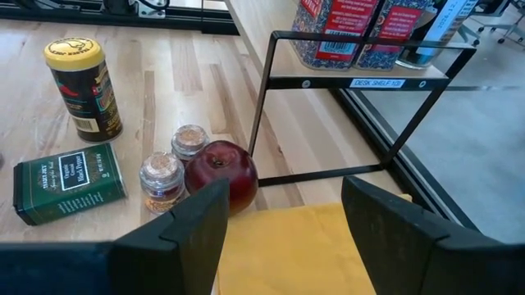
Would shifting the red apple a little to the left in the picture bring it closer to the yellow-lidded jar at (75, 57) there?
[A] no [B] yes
B
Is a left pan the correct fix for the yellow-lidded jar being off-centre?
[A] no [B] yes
B
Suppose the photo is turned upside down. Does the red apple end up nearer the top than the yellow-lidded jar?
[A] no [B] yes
B
